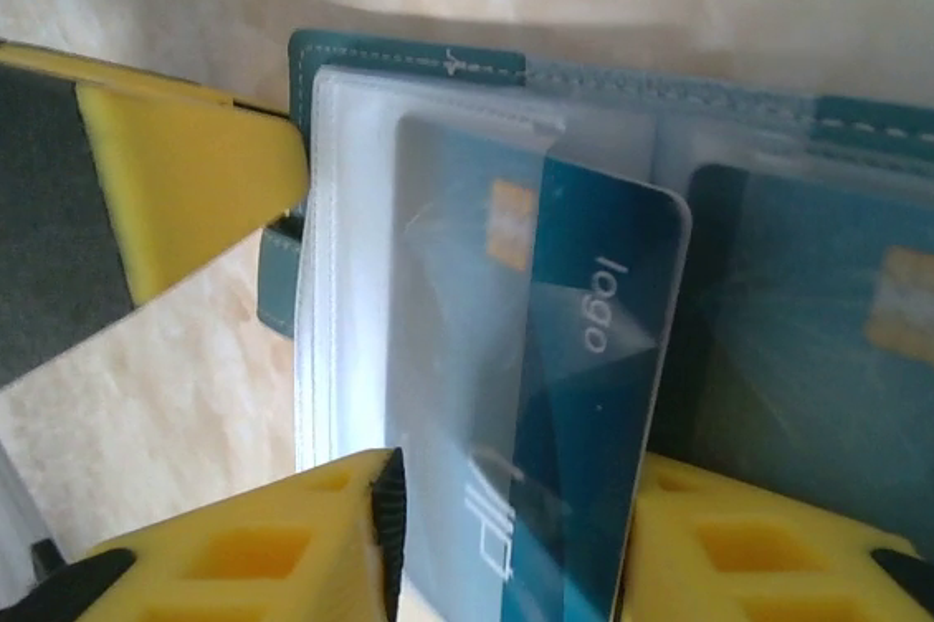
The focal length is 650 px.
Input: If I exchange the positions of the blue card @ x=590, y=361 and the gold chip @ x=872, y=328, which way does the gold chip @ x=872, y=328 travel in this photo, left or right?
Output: Left.
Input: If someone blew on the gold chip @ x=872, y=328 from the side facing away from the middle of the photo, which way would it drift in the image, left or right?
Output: Left.
